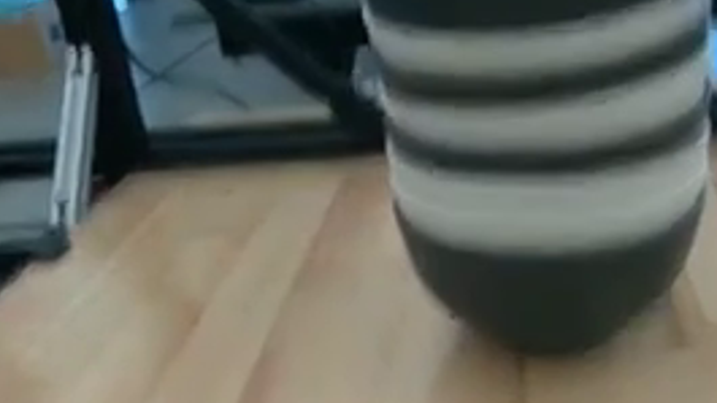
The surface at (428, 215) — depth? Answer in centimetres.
38.2
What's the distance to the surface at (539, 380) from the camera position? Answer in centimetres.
40.8
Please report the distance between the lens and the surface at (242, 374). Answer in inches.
17.7
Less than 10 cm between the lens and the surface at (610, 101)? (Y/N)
N
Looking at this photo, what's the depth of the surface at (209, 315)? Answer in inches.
20.4
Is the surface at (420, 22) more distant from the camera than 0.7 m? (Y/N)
N
